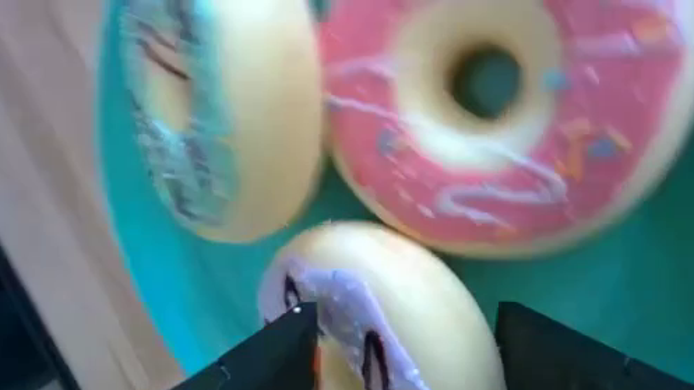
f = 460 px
Please give the three-axis offset from the jaws to the green plate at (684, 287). 0.061 m to the right, 0.011 m up and 0.001 m back to reach the green plate.
Measure the sideways offset of the large pink-iced toy donut at (497, 188) from the jaws. Close to 0.016 m to the right.
